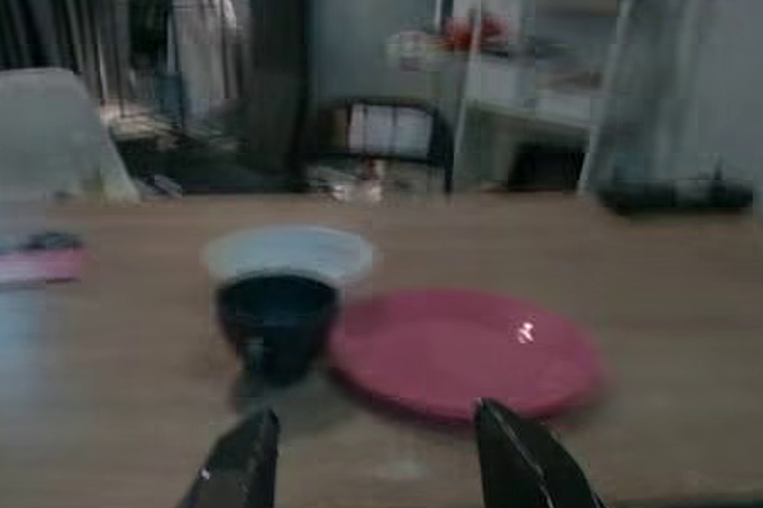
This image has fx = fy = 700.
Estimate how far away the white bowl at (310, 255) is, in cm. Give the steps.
Real size ≈ 14.6 cm
Opposite edges: (204, 250), (372, 258)
Size in the image = √((372 - 204)² + (258 - 250)²) = 168 px
Distance from the camera = focal length × real size / size in the image = 700 × 14.6 / 168 = 60.8 cm
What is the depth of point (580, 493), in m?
0.081
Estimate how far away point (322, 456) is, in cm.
42.5
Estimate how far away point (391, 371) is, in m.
0.506
